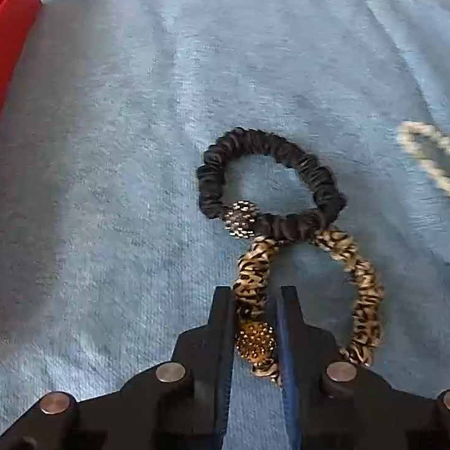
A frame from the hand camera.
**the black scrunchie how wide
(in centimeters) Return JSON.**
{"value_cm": 5.7}

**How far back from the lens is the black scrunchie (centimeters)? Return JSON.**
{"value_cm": 15.7}

